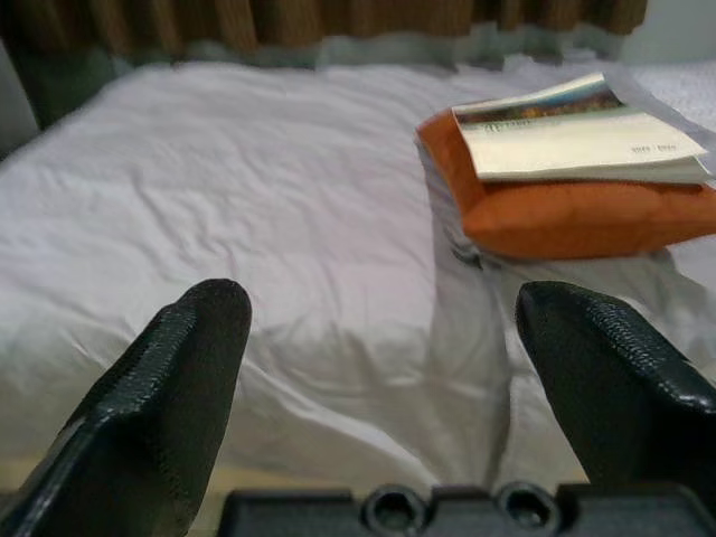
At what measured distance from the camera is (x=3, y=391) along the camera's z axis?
474 mm

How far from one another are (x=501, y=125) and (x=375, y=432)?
38.4cm

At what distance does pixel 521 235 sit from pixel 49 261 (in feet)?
1.80

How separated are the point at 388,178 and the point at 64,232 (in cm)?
46.7

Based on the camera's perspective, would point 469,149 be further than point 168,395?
Yes

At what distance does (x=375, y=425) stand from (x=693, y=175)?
0.39 metres

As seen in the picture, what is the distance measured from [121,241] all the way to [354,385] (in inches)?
14.15

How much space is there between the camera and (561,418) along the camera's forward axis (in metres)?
0.09

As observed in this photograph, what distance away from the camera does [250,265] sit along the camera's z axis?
1.792 ft

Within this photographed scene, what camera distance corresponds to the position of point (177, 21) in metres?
1.10

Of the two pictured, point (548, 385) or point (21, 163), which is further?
point (21, 163)

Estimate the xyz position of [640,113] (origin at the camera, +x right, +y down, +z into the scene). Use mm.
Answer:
(320, -173, 515)

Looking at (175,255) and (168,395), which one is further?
(175,255)

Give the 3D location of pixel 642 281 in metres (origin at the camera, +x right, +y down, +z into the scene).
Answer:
(0.280, 0.016, 0.447)

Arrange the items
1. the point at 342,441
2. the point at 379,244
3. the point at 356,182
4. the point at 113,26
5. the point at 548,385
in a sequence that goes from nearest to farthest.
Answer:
the point at 548,385 < the point at 342,441 < the point at 379,244 < the point at 356,182 < the point at 113,26

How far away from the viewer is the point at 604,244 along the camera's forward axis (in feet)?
1.37

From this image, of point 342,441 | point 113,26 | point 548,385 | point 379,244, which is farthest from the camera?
point 113,26

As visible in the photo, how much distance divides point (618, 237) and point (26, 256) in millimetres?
668

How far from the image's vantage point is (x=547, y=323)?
0.294 feet

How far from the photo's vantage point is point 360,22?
1121mm

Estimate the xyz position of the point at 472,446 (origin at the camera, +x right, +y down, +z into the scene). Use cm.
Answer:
(12.2, 19.6, 48.9)

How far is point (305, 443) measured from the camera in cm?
49.5

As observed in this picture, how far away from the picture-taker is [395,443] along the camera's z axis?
0.50 meters
